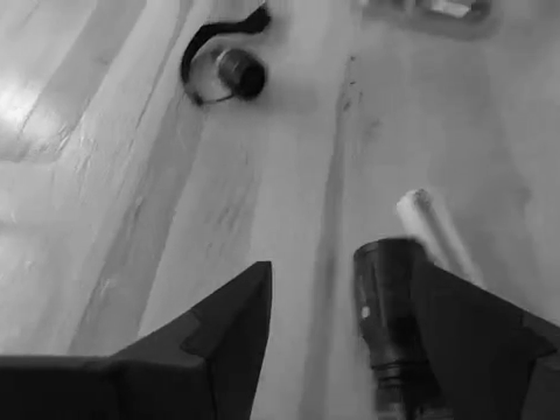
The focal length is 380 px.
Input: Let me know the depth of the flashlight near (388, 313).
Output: 14.3 centimeters
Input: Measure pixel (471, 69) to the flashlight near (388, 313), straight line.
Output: 18.0 centimeters
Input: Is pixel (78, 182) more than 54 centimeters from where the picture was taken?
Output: no
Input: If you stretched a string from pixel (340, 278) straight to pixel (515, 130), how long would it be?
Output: 13.3 centimeters
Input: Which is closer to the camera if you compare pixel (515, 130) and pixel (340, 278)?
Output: pixel (340, 278)
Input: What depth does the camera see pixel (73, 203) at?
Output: 22.1 centimeters
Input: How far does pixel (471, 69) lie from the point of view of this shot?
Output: 23.5 centimeters
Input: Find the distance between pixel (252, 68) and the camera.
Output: 23.1 centimeters
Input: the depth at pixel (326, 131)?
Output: 22.4 centimeters
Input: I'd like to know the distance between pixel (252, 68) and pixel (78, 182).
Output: 12.3 centimeters
